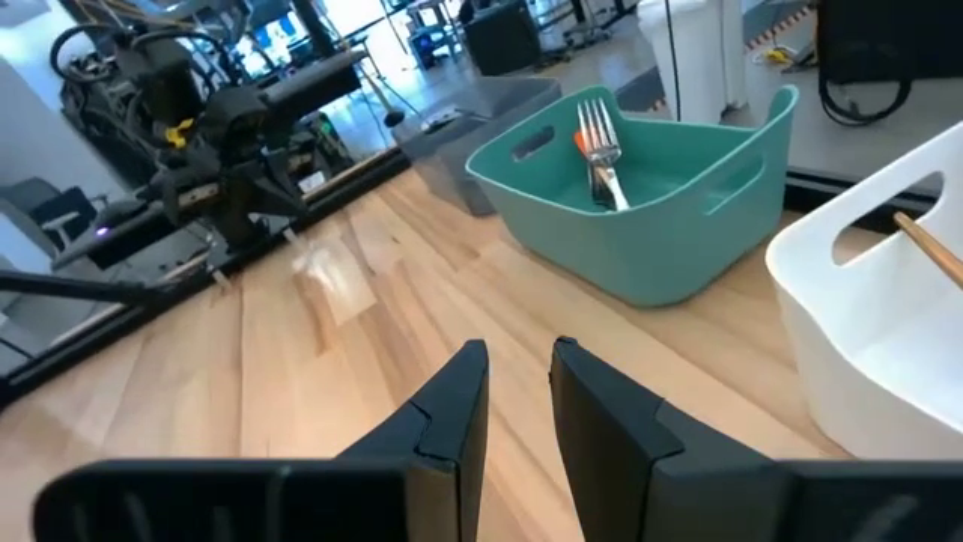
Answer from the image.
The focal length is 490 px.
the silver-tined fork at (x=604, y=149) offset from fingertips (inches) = 3.6 right, 0.4 up, 12.3 forward
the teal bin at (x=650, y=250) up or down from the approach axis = down
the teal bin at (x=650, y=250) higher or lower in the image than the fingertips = higher
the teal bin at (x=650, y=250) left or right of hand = right
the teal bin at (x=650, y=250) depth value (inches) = 10.1
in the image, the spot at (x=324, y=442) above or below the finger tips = below
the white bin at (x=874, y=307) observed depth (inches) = 8.1
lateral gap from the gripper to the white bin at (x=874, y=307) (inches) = 6.2 right
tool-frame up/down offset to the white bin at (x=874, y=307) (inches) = 1.2 down
